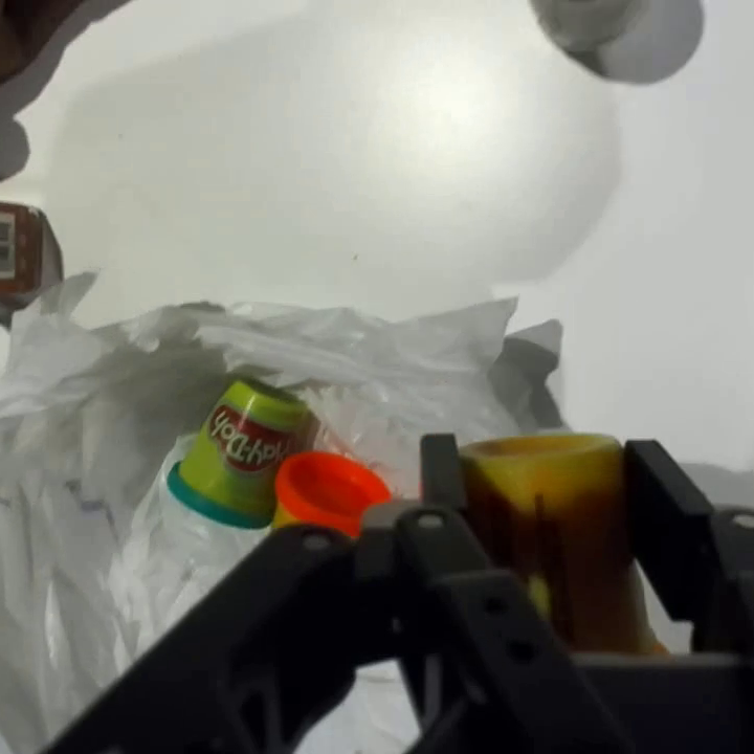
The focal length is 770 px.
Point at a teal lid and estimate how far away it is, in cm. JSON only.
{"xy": [213, 505], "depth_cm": 32.3}
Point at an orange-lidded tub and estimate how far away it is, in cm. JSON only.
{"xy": [333, 489], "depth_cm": 32.9}
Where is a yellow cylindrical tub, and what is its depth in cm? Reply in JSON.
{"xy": [558, 546], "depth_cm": 14.7}
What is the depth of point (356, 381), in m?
0.272
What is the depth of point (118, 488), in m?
0.381
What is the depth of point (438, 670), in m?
0.102
